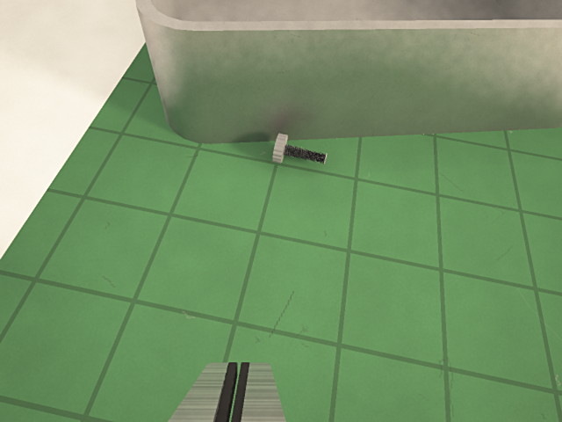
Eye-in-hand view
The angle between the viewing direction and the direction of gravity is 32 degrees.
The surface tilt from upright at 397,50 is 0 degrees.
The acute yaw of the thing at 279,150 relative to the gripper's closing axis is 14 degrees.
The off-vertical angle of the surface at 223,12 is 90 degrees.
